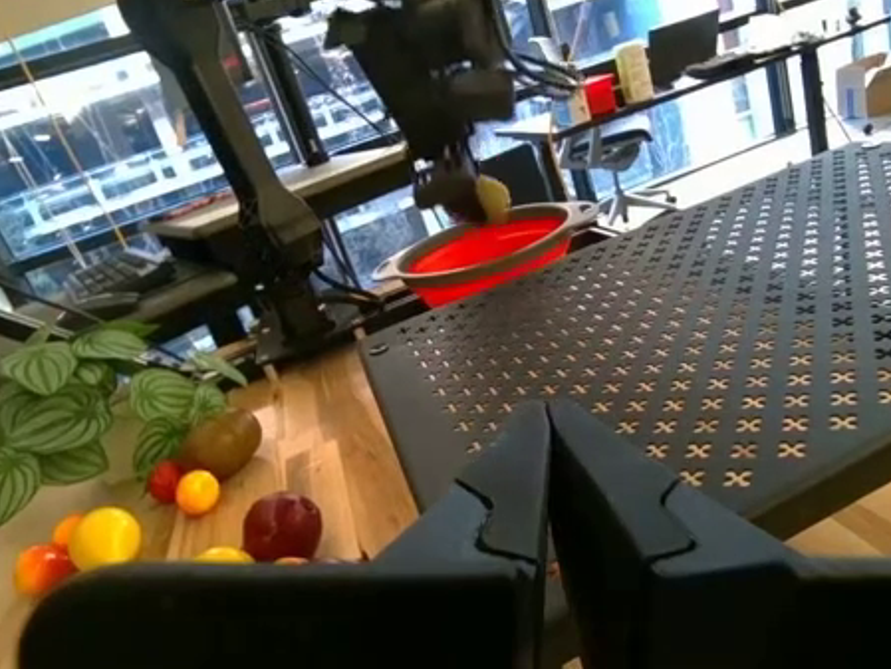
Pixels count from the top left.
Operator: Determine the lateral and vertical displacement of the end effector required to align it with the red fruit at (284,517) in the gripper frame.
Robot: 14.2 centimetres left, then 20.4 centimetres down
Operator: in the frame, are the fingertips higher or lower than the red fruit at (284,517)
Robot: higher
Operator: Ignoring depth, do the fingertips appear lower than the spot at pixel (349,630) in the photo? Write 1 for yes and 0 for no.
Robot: 0
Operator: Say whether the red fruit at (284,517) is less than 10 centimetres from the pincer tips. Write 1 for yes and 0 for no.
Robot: 0
